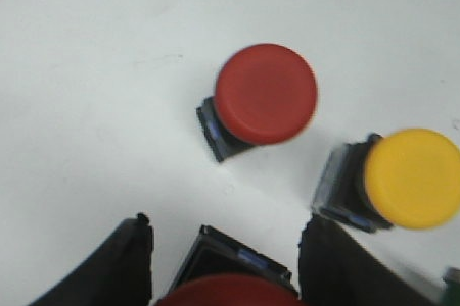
Please determine how far apart the red button at column 266, row 89 and the yellow button at column 416, row 179 are.
Answer:
0.062 meters
How far is the red button at column 266, row 89 from me, looking through this camera?
Answer:
0.177 meters
is the red button at column 266, row 89 over 0.02 meters wide
Write 1 for yes and 0 for no.
Answer:
1
